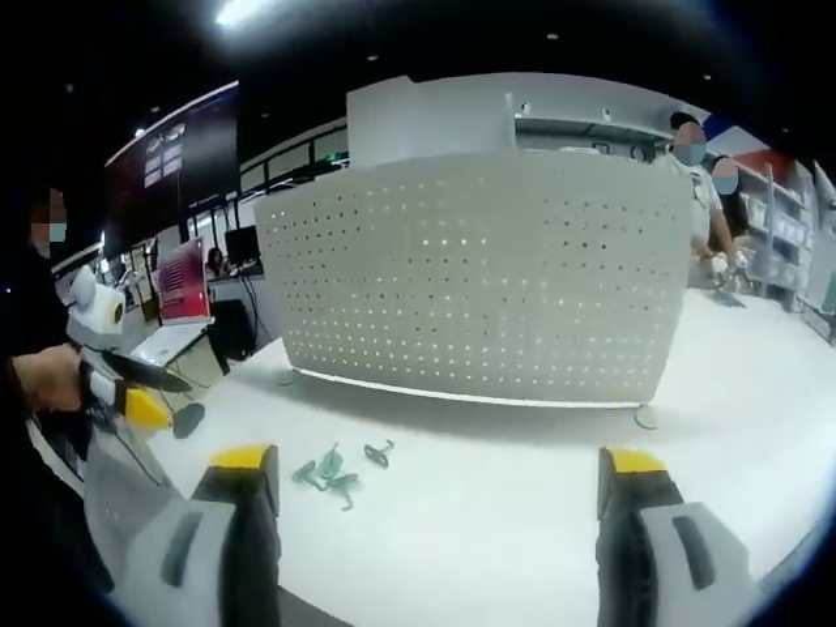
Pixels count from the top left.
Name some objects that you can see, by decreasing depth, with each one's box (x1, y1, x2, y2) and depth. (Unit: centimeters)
- black computer monitor: [225, 226, 260, 266]; 235.1 cm
- green plastic hook: [364, 440, 394, 469]; 32.9 cm
- white pegboard: [257, 152, 691, 404]; 32.4 cm
- green plastic hook: [316, 443, 344, 481]; 32.3 cm
- green plastic hook: [291, 460, 327, 491]; 30.6 cm
- green plastic hook: [327, 473, 358, 511]; 29.4 cm

